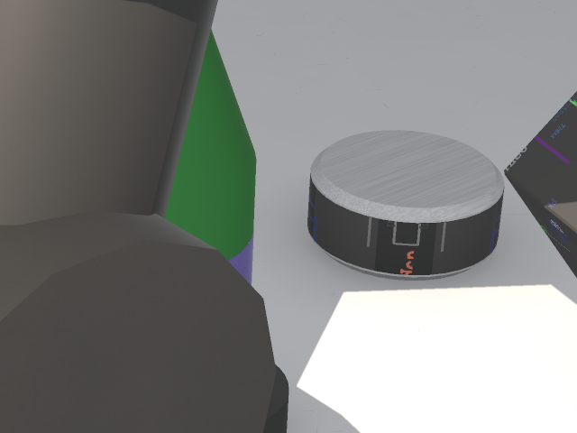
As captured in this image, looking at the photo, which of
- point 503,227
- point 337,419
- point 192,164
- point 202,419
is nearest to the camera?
point 202,419

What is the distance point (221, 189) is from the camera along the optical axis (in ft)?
1.460

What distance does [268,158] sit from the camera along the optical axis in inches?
30.82

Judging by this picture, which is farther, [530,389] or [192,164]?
[530,389]

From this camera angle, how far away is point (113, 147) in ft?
0.914

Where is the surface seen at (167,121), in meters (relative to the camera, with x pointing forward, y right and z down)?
(0.288, -0.022, -0.017)

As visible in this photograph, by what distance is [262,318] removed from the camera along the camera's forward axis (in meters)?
0.304

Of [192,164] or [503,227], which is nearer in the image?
[192,164]

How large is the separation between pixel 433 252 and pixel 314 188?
0.196 feet

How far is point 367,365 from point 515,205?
161 mm

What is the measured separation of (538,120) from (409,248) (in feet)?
0.641

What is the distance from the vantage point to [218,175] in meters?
0.444

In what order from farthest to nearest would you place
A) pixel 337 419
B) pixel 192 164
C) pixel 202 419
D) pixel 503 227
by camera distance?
pixel 503 227 → pixel 337 419 → pixel 192 164 → pixel 202 419

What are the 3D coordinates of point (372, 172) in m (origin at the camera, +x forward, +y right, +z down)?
(0.694, 0.037, -0.019)

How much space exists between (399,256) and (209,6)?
1.282ft

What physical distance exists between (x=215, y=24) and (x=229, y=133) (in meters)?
0.499

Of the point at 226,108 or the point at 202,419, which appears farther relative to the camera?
the point at 226,108

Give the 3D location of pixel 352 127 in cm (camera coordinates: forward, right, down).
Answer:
(81.9, 3.3, -4.5)

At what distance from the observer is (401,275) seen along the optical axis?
2.224 ft

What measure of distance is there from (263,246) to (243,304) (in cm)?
40.6

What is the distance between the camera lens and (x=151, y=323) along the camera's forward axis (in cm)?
28.3

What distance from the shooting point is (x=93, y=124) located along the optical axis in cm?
27.5

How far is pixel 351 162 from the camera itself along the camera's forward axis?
0.702 m
